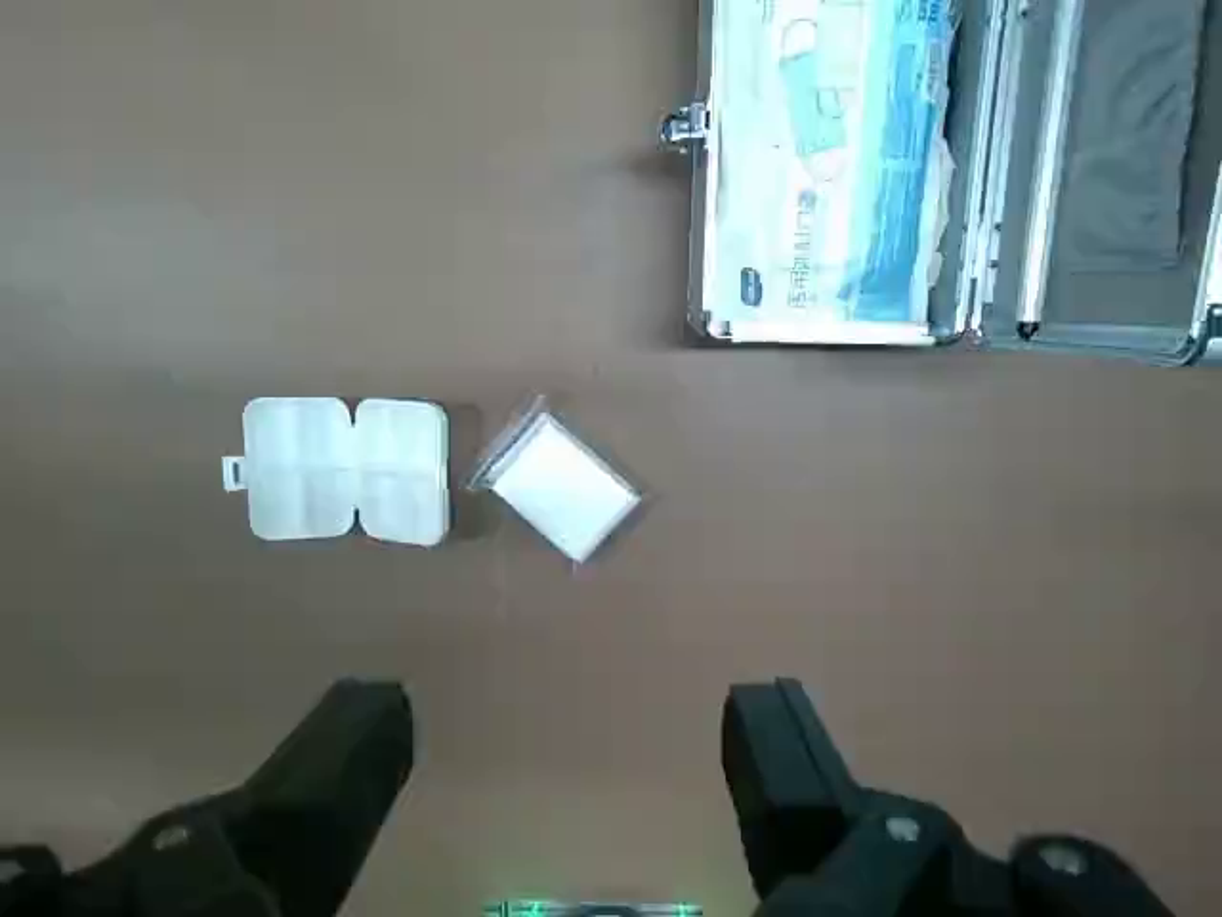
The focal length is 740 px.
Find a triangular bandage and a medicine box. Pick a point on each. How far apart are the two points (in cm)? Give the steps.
Triangular bandage: pixel (564, 490), depth ≈ 56.0 cm
Medicine box: pixel (403, 474), depth ≈ 56.5 cm
Gap across the image ≈ 12.4 cm
Depth gap = 56.5 - 56.0 = 0.5 cm
Total distance = √(gap across the image² + depth gap²) = √(12.4² + 0.5²) = 12.4 cm
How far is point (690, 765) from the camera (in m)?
0.63
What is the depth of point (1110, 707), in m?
0.62
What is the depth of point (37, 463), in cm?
58.0
